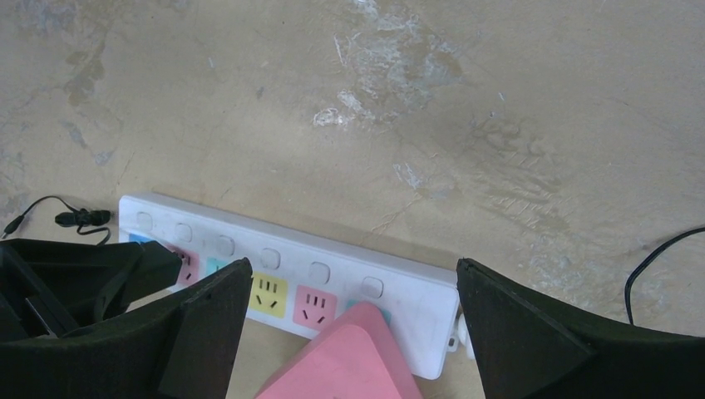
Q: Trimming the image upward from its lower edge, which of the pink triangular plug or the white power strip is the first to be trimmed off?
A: the pink triangular plug
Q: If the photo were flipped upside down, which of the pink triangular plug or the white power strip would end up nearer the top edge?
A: the pink triangular plug
